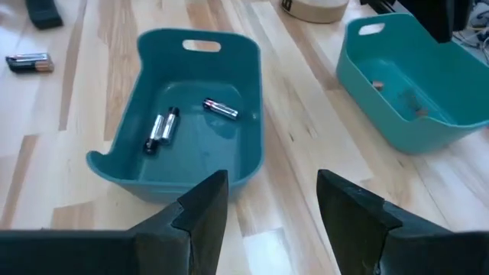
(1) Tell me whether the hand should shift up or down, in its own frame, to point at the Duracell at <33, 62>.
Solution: Up
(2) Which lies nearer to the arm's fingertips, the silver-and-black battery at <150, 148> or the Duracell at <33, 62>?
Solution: The silver-and-black battery
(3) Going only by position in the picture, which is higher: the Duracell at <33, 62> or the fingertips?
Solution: The Duracell at <33, 62>
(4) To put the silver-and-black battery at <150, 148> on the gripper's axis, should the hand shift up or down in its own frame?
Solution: Down
